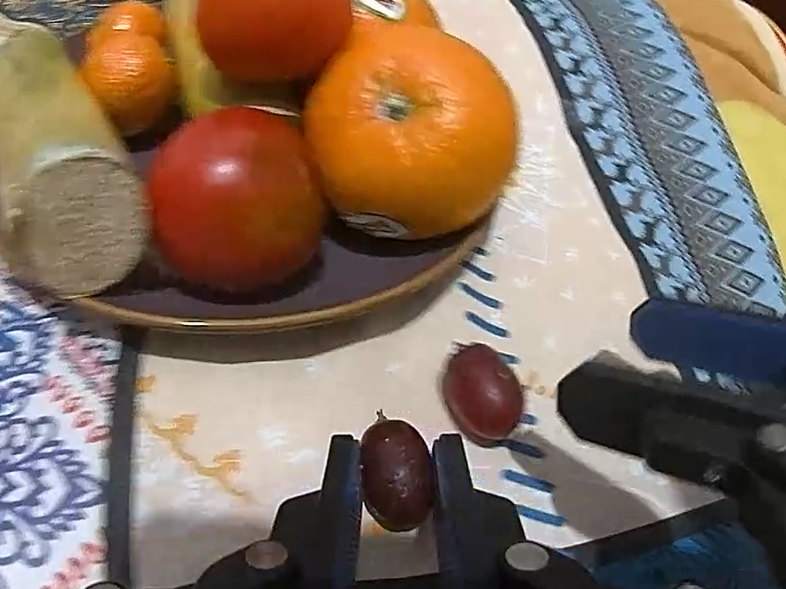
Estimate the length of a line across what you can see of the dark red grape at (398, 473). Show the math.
True size ~ 2.5 cm
Endpoints: (398, 420), (398, 532)
Apparent size = 532 - 420 = 112 px
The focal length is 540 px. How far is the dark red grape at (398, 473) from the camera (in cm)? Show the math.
Depth = focal length * true size / apparent size = 540 * 2.5 / 112 = 12.1 cm
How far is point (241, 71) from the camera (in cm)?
13.7
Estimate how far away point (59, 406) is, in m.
0.114
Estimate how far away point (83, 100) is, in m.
0.115
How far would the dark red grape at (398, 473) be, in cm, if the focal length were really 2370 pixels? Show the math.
Depth = focal length * true size / apparent size = 2370 * 2.5 / 112 = 52.9 cm
